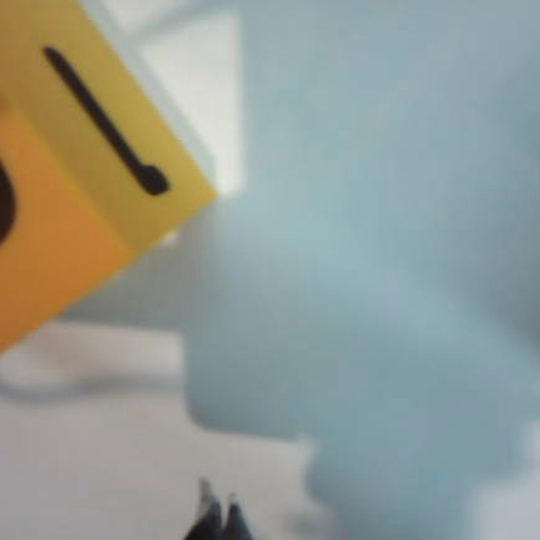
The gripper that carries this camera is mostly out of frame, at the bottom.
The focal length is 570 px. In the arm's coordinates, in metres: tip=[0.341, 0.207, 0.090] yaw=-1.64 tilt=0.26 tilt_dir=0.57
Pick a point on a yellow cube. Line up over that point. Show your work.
Yellow cube: at (28, 171)
Spot straight below the gripper: (281, 363)
Gap right in the picture ≈ -0.032 m
Gap up in the picture ≈ 0.056 m
Picture right, in the arm's axes = (cos(yaw), sin(yaw)) = (cos(-1.64), sin(-1.64)) = (-0.069, -0.998)
Picture up, in the arm's axes = (-sin(yaw), cos(yaw)) = (0.998, -0.069)
Move = gap right * picture right + gap up * picture up = -0.032 * (-0.069, -0.998) + 0.056 * (0.998, -0.069) = (0.058, 0.028) m
Target = tip + move = (0.341, 0.207) + (0.058, 0.028) = (0.399, 0.235) m
Length of the move = sqrt(0.058^2 + 0.028^2) = 0.064 m
Already lined up (within 0.02 m)? 0.064 >= 0.02, so no
